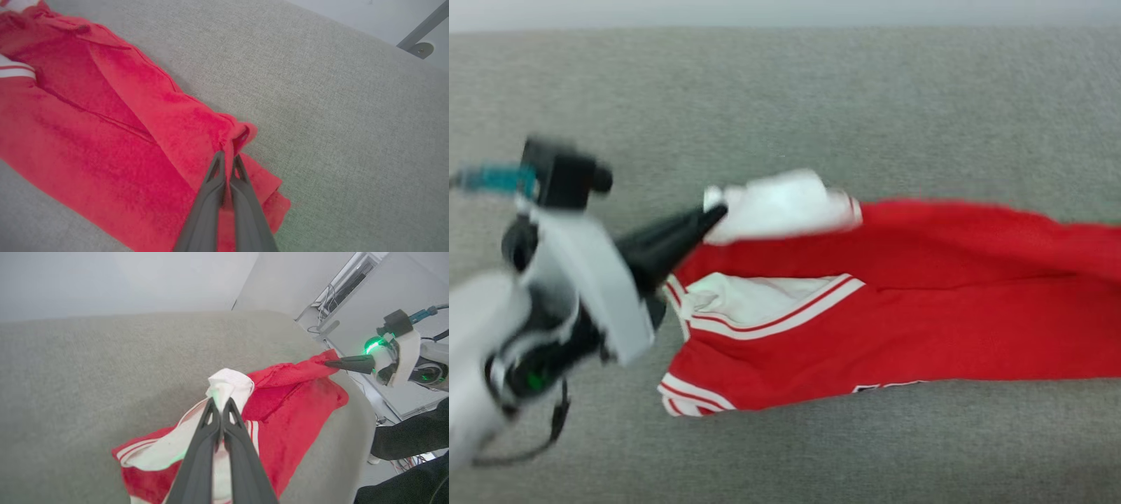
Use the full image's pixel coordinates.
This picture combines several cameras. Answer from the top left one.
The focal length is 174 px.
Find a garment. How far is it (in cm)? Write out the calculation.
Position in the image: (105, 140)
Edge pixels: (49, 194), (142, 54)
Apparent size = √((142 − 49)² + (194 − 54)²) = 168 px
Physical size ≈ 15.4 cm
Depth = focal length × physical size / apparent size = 174 × 15.4 / 168 = 15.9 cm
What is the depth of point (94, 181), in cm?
14.9
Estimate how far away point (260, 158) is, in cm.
16.3
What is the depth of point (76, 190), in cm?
14.6
